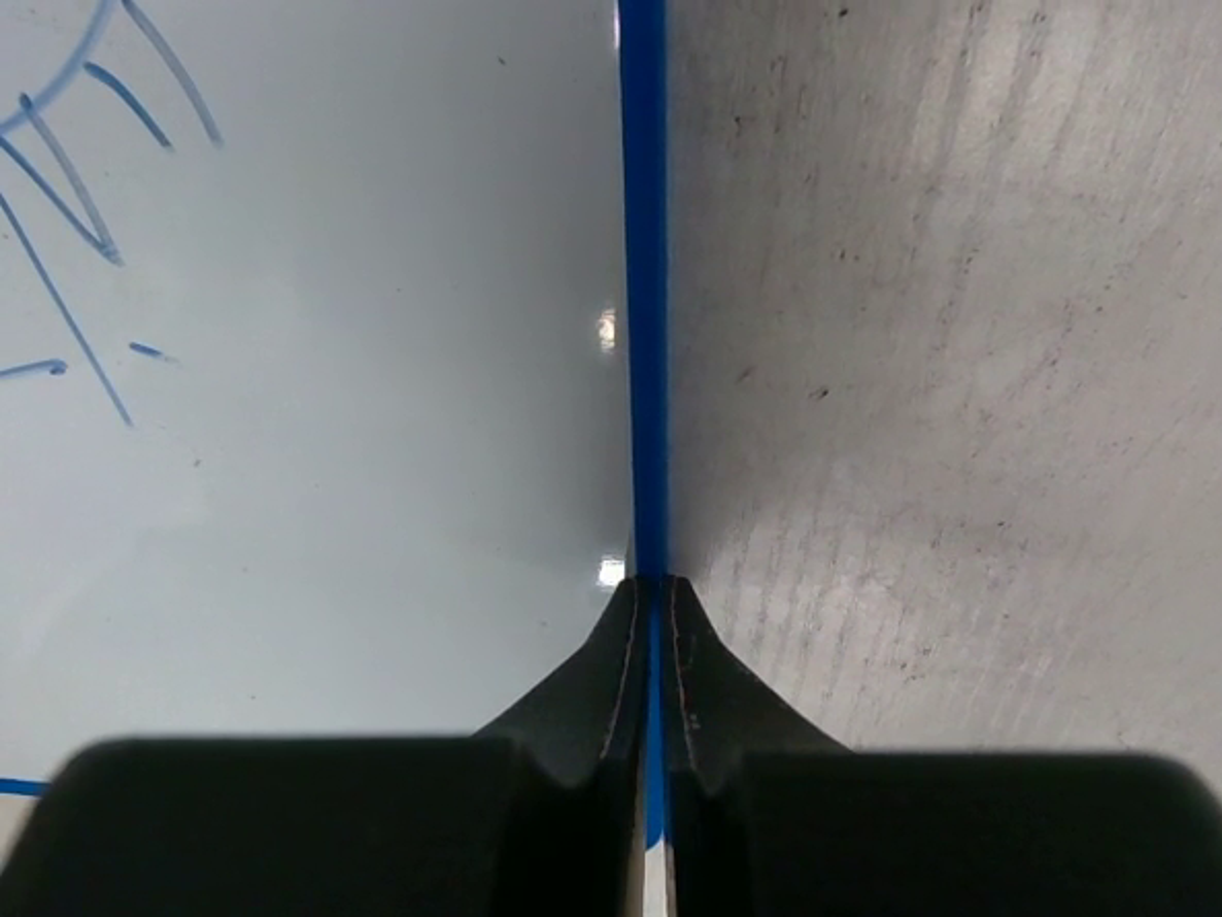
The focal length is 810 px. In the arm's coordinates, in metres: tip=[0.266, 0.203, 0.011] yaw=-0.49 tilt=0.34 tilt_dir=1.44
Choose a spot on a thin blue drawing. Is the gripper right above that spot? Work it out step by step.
Thin blue drawing: pixel (93, 71)
Where the gripper would land: (657, 583)
Offset right in the picture ≈ -0.080 m
Offset up in the picture ≈ 0.088 m
Picture right, in the arm's axes = (cos(yaw), sin(yaw)) = (cos(-0.49), sin(-0.49)) = (0.882, -0.471)
Picture up, in the arm's axes = (-sin(yaw), cos(yaw)) = (0.471, 0.882)
Move = offset right × picture right + offset up × picture up = -0.080 × (0.882, -0.471) + 0.088 × (0.471, 0.882) = (-0.029, 0.115) m
Goal = tip + move = (0.266, 0.203) + (-0.029, 0.115) = (0.237, 0.318) m
Distance to move = √((-0.029)² + 0.115²) = 0.119 m
Lined up (within 0.02 m)? 0.119 ≥ 0.02, so no
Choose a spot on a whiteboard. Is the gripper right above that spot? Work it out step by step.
Whiteboard: pixel (314, 390)
Where the gripper would land: (657, 583)
Offset right in the picture ≈ -0.060 m
Offset up in the picture ≈ 0.038 m
Picture right, in the arm's axes = (cos(yaw), sin(yaw)) = (cos(-0.49), sin(-0.49)) = (0.882, -0.471)
Picture up, in the arm's axes = (-sin(yaw), cos(yaw)) = (0.471, 0.882)
Move = offset right × picture right + offset up × picture up = -0.060 × (0.882, -0.471) + 0.038 × (0.471, 0.882) = (-0.035, 0.062) m
Goal = tip + move = (0.266, 0.203) + (-0.035, 0.062) = (0.231, 0.265) m
Distance to move = √((-0.035)² + 0.062²) = 0.071 m
Lined up (within 0.02 m)? 0.071 ≥ 0.02, so no
